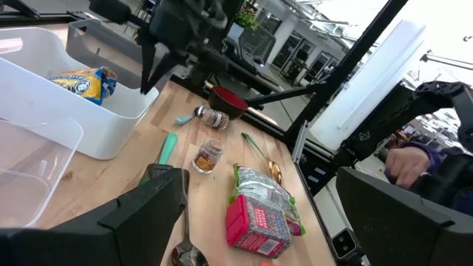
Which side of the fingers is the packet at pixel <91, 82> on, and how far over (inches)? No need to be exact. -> 9 in left
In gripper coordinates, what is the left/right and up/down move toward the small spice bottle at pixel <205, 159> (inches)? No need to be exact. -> 3 in left, then 5 in down
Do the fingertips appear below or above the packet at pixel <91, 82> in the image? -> below
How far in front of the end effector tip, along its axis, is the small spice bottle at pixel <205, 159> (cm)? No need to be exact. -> 29 cm
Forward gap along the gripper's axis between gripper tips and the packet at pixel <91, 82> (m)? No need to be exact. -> 0.25 m
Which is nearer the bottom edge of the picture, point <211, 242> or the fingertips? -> point <211, 242>
